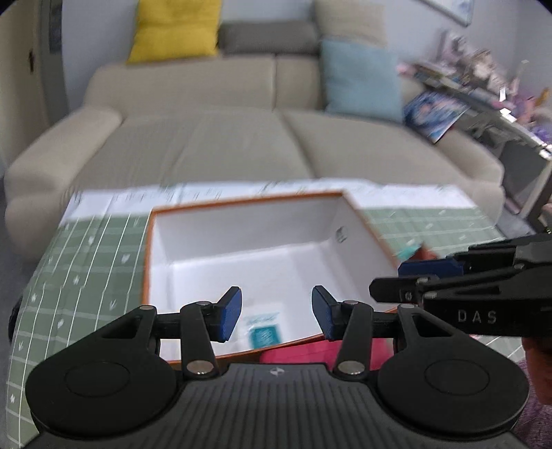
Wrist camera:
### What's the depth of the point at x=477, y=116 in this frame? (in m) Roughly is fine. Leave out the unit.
1.03

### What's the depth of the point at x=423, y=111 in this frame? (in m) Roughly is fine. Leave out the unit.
1.01

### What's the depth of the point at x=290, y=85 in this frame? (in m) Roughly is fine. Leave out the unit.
1.06

